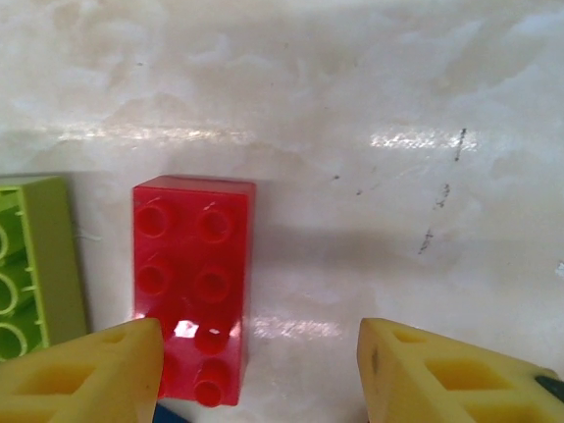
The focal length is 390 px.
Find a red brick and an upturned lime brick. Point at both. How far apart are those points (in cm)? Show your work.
Red brick: at (194, 286), depth ≈ 10.2 cm
Upturned lime brick: at (3, 271), depth ≈ 11.1 cm
Gap across the image ≈ 5.7 cm
Depth gap = 11.1 − 10.2 = 0.9 cm
Distance = √(gap across the image² + depth gap²) = √(5.7² + 0.9²) = 5.8 cm
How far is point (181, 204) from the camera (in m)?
0.101
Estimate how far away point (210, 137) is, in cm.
11.7
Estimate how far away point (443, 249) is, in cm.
11.5
